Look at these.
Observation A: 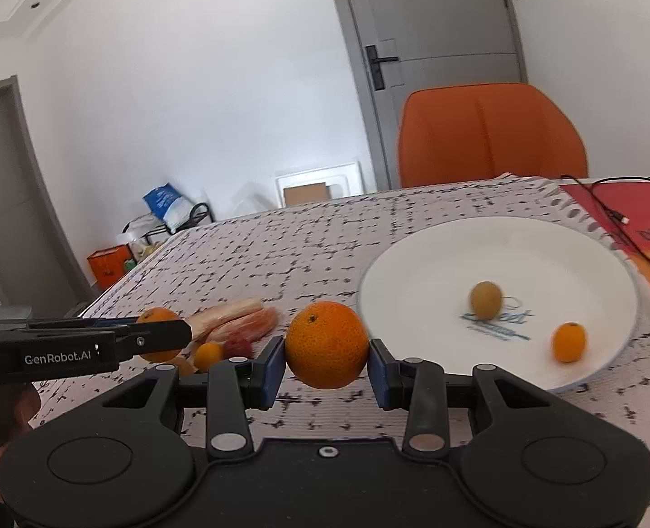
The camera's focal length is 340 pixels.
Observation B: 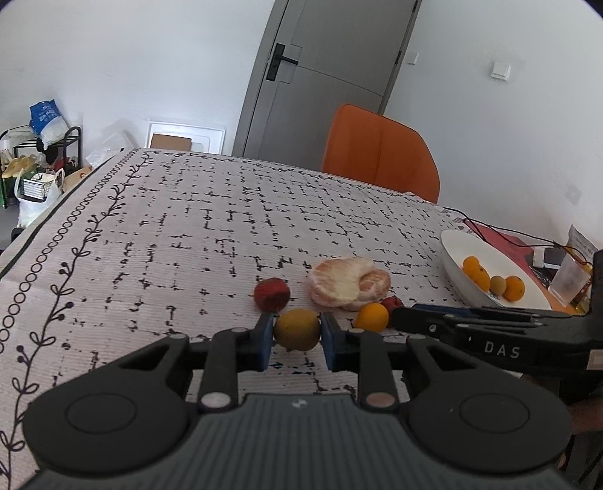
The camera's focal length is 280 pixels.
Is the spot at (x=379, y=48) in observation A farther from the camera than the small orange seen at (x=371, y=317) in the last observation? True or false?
true
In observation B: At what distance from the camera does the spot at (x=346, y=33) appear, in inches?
51.2 inches
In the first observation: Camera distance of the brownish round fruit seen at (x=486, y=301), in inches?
8.5 inches
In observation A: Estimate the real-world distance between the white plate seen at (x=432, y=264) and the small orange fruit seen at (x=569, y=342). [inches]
5.5 inches
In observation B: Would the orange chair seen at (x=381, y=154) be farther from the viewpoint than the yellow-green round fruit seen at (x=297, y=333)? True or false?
true
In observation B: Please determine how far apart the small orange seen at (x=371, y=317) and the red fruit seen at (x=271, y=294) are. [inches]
3.0 inches
